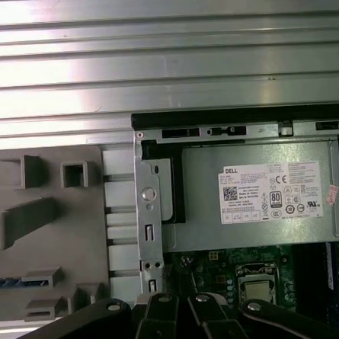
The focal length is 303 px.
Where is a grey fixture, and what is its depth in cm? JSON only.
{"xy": [8, 225], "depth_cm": 23.9}
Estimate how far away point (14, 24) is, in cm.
38.2
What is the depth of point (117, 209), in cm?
37.9
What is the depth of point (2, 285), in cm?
34.8
